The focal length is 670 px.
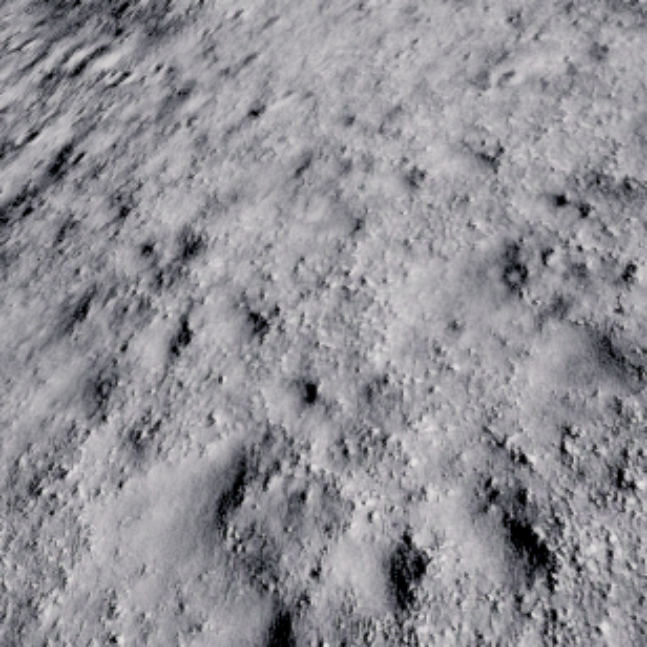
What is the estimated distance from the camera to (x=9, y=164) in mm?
13426

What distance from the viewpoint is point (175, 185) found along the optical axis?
36.9ft

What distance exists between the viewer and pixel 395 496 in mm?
6198

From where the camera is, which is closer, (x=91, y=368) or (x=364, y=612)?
(x=364, y=612)

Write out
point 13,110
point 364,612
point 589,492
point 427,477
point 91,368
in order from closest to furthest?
point 364,612
point 589,492
point 427,477
point 91,368
point 13,110

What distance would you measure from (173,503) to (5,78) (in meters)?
15.0

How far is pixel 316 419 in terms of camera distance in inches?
278

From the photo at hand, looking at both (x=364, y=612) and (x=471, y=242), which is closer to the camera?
(x=364, y=612)

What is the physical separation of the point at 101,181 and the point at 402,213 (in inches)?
231

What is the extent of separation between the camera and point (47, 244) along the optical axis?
10.9 m

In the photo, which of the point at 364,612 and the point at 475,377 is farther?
the point at 475,377

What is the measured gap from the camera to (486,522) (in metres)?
5.83

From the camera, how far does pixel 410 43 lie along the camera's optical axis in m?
13.0

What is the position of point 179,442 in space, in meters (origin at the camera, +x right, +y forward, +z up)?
(-1.57, 7.22, -1.29)

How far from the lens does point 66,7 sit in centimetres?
2070

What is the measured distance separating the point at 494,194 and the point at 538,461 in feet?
13.8

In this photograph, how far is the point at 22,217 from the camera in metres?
11.7

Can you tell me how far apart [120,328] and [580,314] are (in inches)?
223

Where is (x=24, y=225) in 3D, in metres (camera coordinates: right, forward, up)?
(-5.26, 11.49, 1.72)

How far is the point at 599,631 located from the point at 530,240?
463cm

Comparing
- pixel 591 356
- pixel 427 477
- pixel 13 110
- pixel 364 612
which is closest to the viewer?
pixel 364 612

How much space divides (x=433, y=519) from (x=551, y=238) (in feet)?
13.1

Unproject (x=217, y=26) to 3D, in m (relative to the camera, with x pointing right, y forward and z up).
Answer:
(-2.61, 16.21, 7.24)
